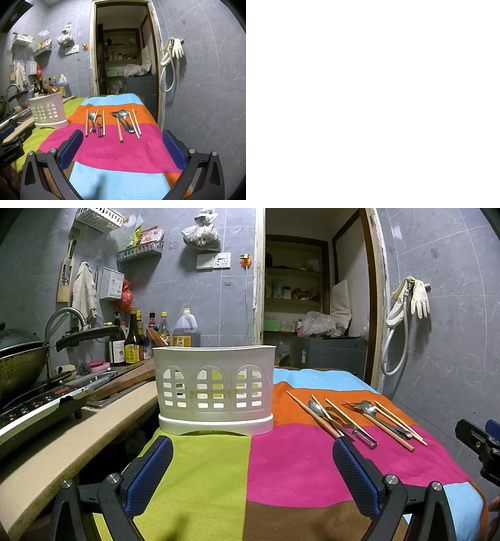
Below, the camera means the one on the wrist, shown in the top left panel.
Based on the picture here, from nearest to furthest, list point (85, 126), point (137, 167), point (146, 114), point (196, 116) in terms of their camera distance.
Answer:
point (137, 167), point (85, 126), point (146, 114), point (196, 116)

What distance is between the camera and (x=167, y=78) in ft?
2.976

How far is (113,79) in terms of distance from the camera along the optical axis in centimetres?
212.5

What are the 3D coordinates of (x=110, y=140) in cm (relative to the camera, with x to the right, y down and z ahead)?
(-3.1, 9.6, 22.6)

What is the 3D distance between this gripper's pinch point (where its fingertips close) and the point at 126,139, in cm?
11.4

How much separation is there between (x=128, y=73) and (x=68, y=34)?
3.322 feet

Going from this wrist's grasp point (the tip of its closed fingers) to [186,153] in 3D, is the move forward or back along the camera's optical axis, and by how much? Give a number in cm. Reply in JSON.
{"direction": "back", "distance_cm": 7.1}

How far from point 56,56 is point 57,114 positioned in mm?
909

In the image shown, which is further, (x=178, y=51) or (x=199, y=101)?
(x=178, y=51)

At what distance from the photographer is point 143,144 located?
0.201 m

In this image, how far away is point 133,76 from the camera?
4.173ft

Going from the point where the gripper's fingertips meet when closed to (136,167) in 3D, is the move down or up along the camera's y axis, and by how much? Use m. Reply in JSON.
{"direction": "down", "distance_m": 0.081}

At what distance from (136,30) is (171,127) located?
2166 mm

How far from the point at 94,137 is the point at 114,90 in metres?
1.987

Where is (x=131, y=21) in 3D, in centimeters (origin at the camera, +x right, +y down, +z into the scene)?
(21.1, -188.9, 160.1)

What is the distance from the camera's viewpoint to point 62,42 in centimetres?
67.7

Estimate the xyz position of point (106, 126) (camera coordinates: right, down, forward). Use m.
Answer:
(-0.051, 0.077, 0.303)

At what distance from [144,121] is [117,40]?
7.356ft

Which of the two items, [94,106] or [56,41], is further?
[56,41]

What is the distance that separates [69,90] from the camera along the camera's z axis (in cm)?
85.2

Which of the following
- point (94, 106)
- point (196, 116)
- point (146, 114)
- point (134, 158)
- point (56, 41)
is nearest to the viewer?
point (134, 158)

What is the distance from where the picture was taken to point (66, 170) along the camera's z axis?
122mm

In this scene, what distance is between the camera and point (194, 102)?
1.965 ft

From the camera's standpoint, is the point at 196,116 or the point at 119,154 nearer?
the point at 119,154

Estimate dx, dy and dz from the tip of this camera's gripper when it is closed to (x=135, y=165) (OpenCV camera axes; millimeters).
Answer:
(23, 79, 18)

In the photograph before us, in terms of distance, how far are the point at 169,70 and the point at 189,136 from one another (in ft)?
2.233

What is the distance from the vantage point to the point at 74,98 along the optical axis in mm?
914
